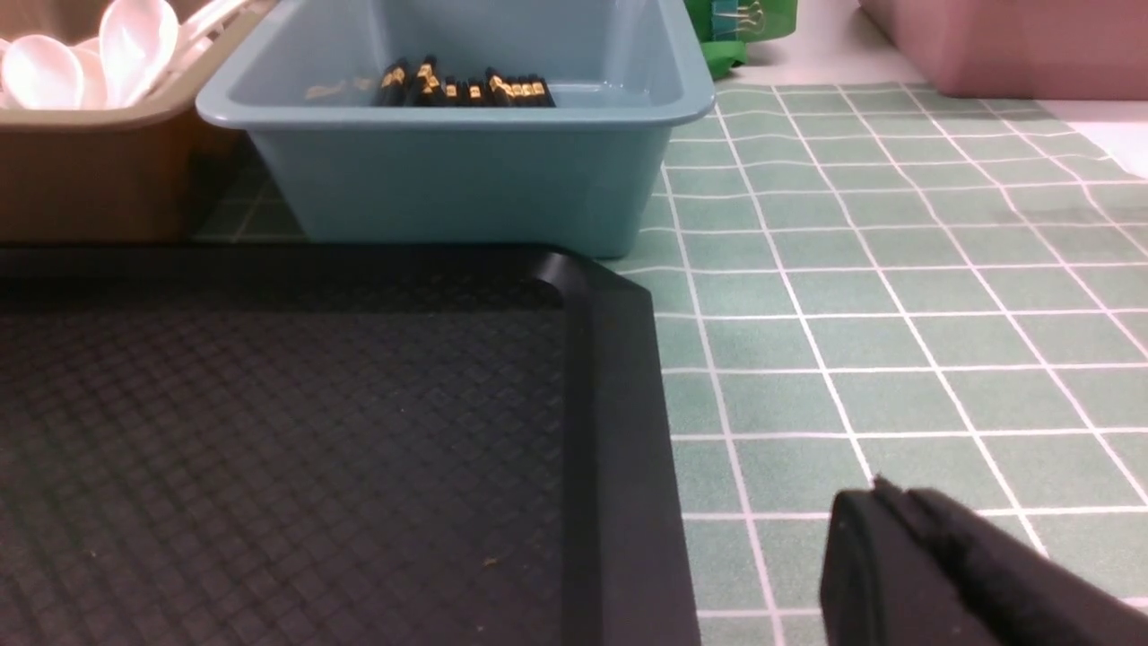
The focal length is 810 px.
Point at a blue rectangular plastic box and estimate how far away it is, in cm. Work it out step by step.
Pixel: (535, 176)
Endpoints: (238, 128), (671, 128)
Size in pixels = 671 - 238 = 433 px
Actual size ≈ 18.4 cm
Distance = focal length * actual size / size in pixels = 810 * 18.4 / 433 = 34.4 cm
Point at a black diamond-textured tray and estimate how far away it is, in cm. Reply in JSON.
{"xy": [336, 433], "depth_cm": 31.6}
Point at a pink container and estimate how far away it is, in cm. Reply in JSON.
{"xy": [994, 48], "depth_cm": 56.3}
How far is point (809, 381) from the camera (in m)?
0.351
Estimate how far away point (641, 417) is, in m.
0.294
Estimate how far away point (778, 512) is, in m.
0.296
